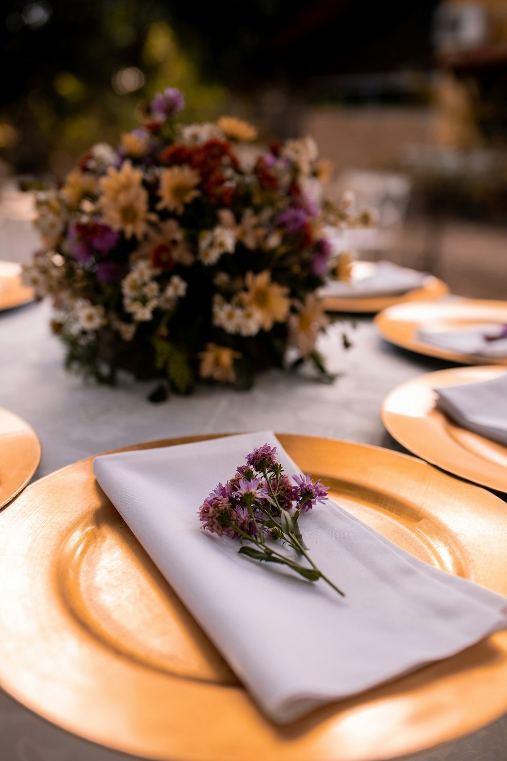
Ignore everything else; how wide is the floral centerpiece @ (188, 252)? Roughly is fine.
About 0.4 m across.

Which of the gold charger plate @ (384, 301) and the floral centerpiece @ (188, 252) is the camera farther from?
The gold charger plate is the more distant one.

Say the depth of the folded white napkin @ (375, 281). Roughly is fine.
1.9 m from the camera.

